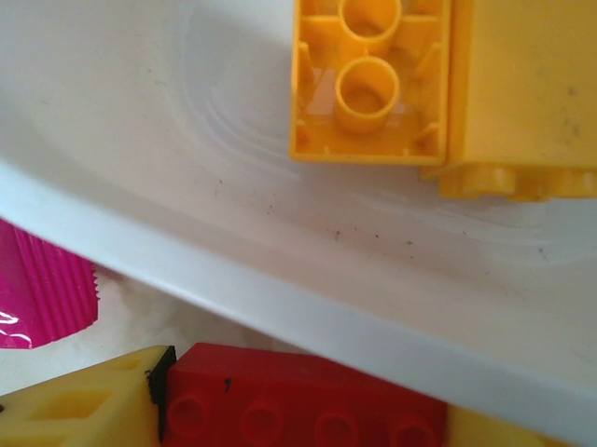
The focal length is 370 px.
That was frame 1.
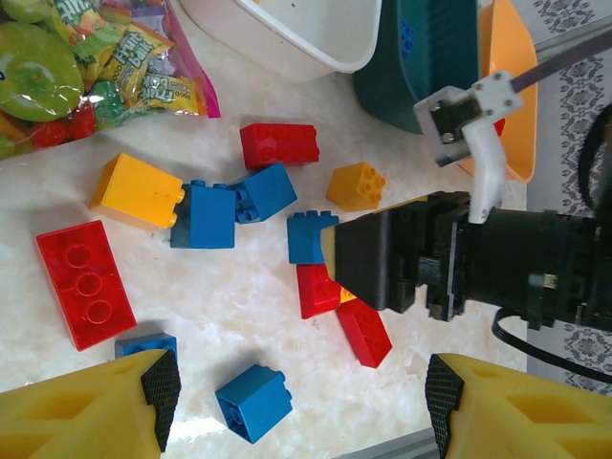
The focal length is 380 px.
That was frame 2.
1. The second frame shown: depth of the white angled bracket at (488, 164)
7.7 inches
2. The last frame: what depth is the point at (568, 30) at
29.2 inches
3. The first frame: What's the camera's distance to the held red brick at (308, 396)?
3.1 inches
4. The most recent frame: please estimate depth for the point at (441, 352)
18.6 inches
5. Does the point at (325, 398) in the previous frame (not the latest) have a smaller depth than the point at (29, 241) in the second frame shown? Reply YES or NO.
YES
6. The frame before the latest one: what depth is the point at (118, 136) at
3.9 inches
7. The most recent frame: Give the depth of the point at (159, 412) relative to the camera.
3.3 inches
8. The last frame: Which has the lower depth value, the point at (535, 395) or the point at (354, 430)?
The point at (535, 395)
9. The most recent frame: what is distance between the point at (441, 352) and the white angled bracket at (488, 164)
13.5 inches
